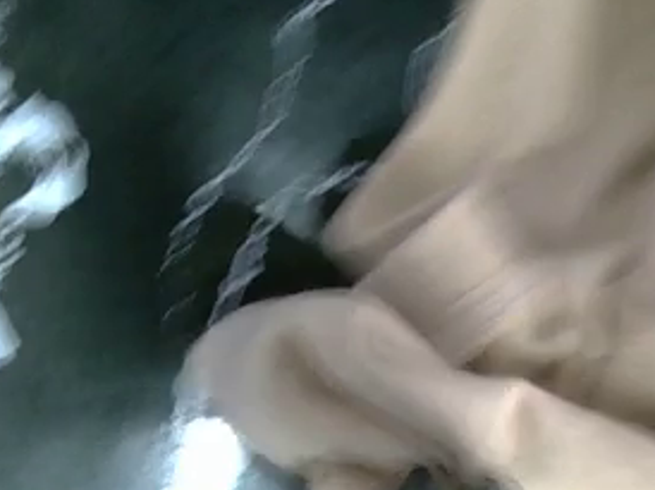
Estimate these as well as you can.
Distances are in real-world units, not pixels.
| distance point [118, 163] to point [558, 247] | 83mm |
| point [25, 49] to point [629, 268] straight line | 117mm |
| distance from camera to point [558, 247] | 182mm |
